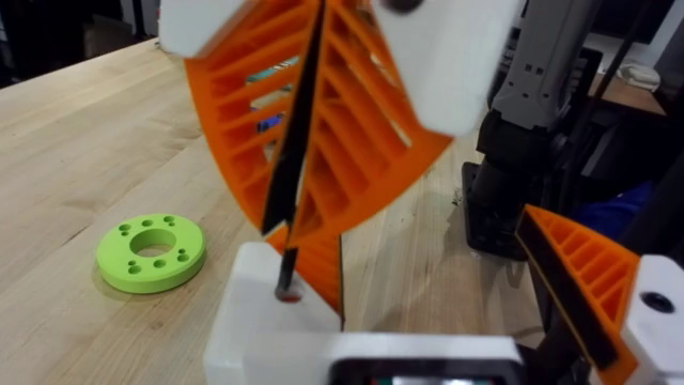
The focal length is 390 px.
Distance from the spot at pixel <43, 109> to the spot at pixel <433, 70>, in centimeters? approximately 63 centimeters
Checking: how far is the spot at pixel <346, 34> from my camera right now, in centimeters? approximately 12 centimeters
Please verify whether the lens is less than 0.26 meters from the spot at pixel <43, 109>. no
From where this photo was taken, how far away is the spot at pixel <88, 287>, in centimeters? approximately 32 centimeters
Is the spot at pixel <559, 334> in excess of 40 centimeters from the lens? no
